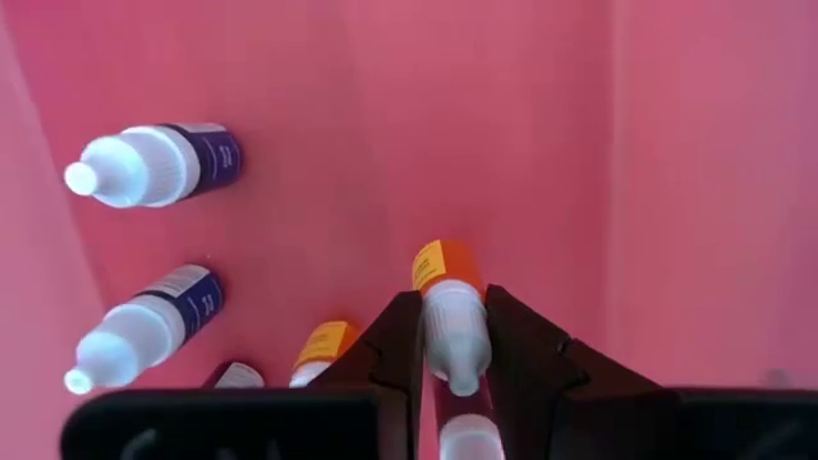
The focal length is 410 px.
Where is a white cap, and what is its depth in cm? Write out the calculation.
Position in the image: (458, 345)
Opposite edges: (453, 279), (462, 395)
Size in pixels = √((462 - 453)² + (395 - 279)²) = 116 px
Actual size ≈ 2.6 cm
Distance from the camera = focal length × actual size / size in pixels = 410 × 2.6 / 116 = 9.2 cm
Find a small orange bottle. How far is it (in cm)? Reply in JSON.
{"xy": [447, 281], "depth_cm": 9.8}
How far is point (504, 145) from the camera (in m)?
0.120
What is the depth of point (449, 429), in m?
0.115
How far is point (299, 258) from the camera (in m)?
0.129
